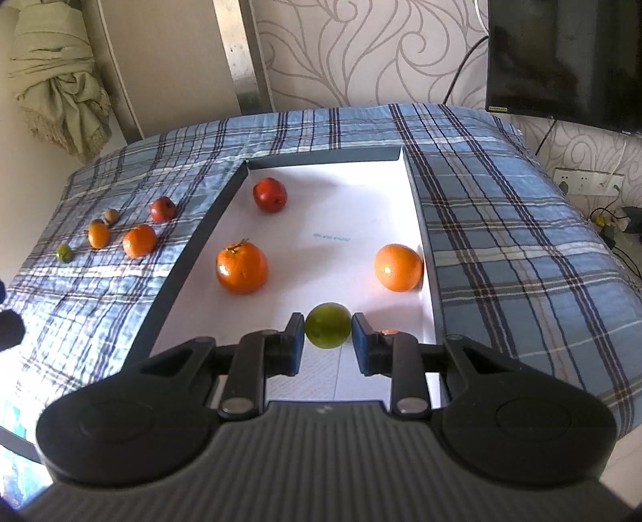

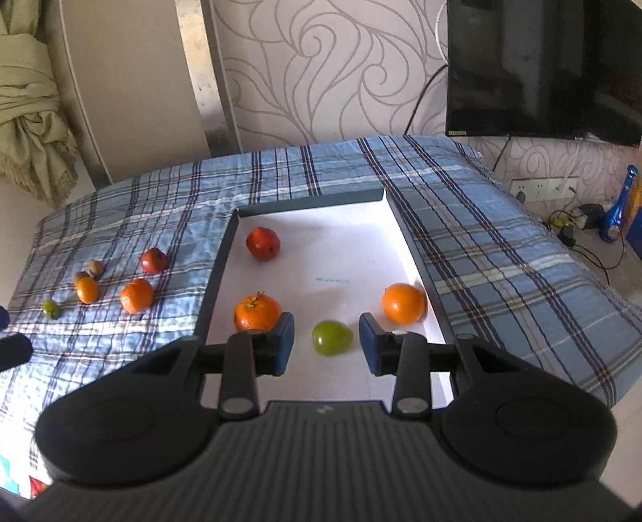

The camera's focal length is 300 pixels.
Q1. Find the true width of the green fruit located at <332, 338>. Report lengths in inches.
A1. 1.2 inches

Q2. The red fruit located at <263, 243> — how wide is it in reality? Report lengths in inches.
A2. 1.3 inches

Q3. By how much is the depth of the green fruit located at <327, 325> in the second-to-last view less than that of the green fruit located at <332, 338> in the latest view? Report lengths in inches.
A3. 2.3 inches

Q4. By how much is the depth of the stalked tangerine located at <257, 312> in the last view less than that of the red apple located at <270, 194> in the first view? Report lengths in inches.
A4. 2.6 inches

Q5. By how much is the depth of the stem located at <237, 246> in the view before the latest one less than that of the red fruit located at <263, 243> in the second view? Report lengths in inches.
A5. 3.3 inches

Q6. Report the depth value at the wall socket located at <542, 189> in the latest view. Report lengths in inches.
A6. 30.3 inches

